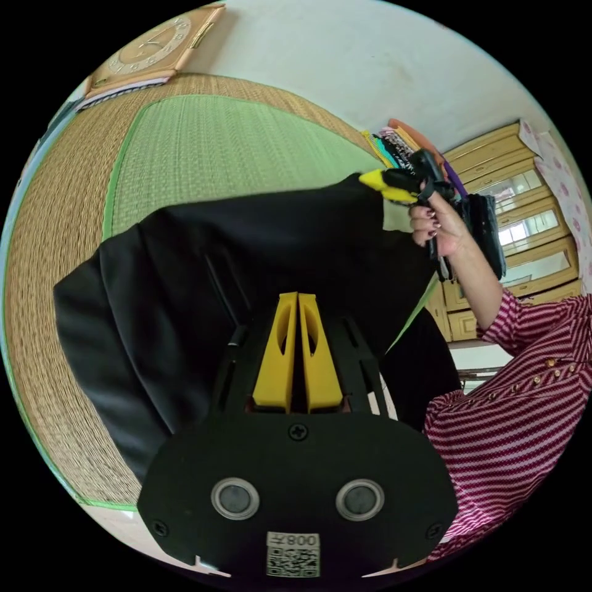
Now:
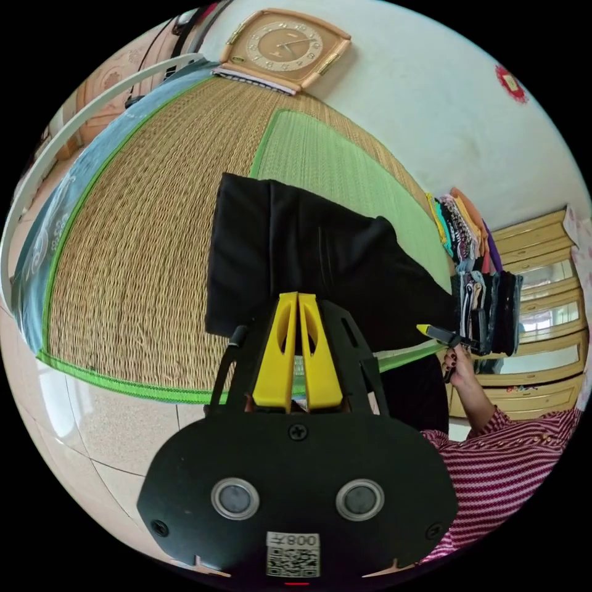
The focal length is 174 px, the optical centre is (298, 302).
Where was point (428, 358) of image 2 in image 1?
[419, 316]
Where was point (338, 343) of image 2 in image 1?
on the gripper
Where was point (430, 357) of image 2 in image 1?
[421, 314]
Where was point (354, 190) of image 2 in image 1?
[264, 158]
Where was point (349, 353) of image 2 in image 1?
on the gripper
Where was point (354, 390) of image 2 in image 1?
on the gripper
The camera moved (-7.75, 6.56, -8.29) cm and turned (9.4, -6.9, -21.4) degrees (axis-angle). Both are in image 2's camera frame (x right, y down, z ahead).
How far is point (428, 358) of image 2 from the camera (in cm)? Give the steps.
Same point in image 1: (419, 316)
Lens distortion: too large to triangulate
Depth by eye ≈ 43.9 cm
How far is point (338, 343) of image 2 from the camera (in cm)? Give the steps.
Same point in image 1: it moves with the camera, so can't triangulate
Depth by eye ≈ 8.6 cm
